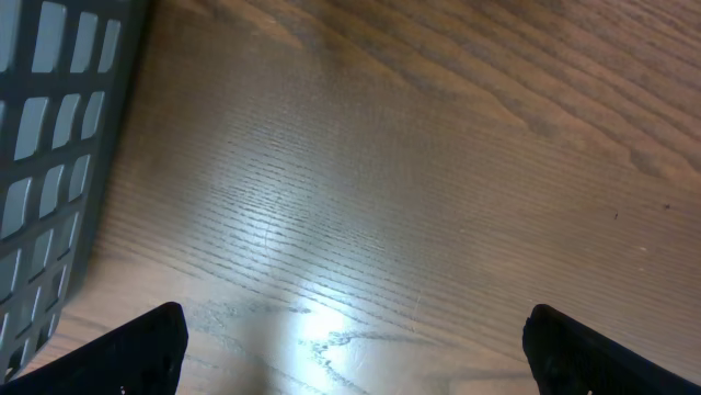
**What's the left/right, up/down, in/out move that gets the jaws onto the grey slatted basket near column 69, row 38?
A. 115 mm right; 67 mm up; 86 mm forward
B. 115 mm left; 67 mm down; 86 mm forward
C. 115 mm left; 67 mm up; 86 mm forward
D. 115 mm right; 67 mm down; 86 mm forward**
C.

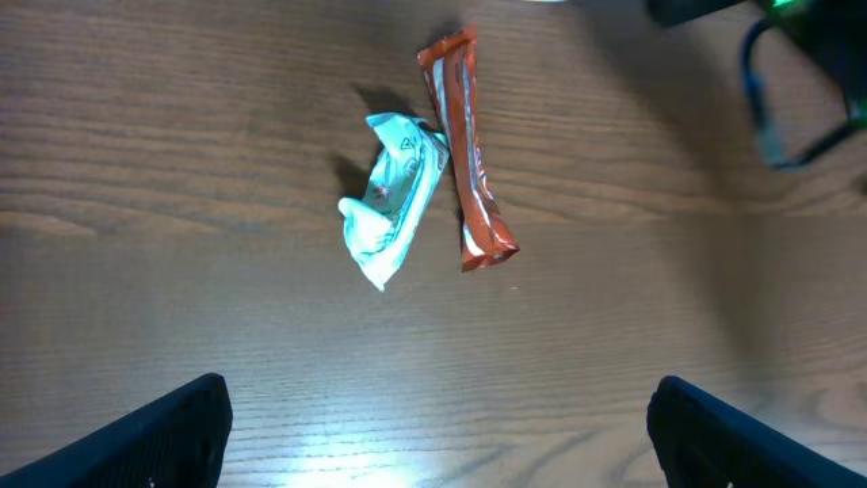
**What's the left/right, up/down, in/out move that gets the jaws onto the small orange packet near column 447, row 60?
A. 8 mm right; 52 mm down; 272 mm forward
B. 8 mm right; 52 mm up; 272 mm forward**
B.

